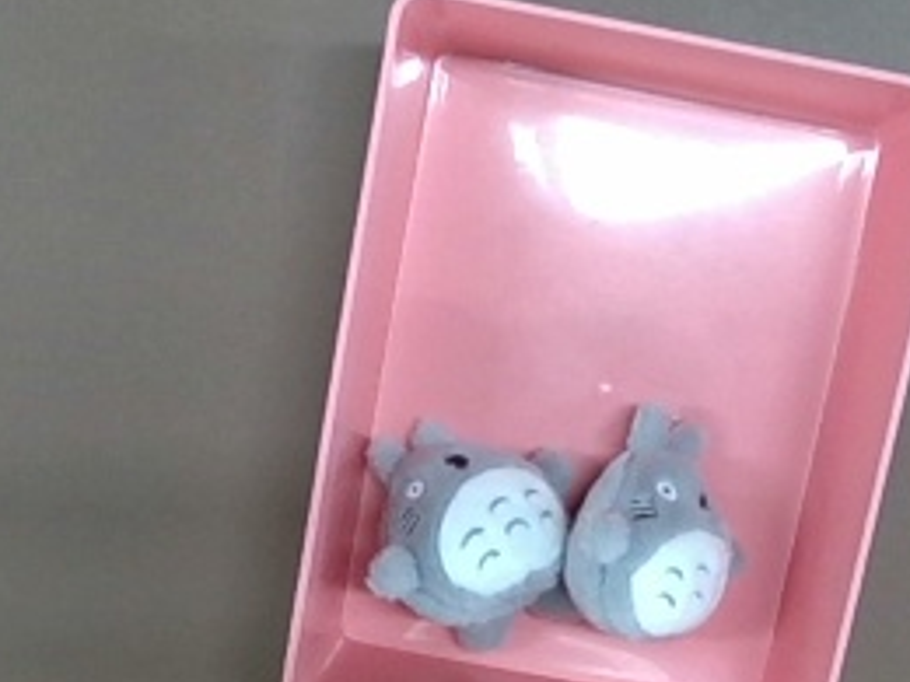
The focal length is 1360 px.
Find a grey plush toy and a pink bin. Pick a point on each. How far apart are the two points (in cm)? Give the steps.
Grey plush toy: pixel (481, 515), depth ≈ 62.5 cm
Pink bin: pixel (610, 215), depth ≈ 66.0 cm
Offset across the image ≈ 15.8 cm
Depth offset = 66.0 − 62.5 = 3.5 cm
Total distance = √(offset across the image² + depth offset²) = √(15.8² + 3.5²) = 16.2 cm
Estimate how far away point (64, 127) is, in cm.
65.8
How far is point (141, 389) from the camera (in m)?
0.681
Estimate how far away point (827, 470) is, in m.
0.659
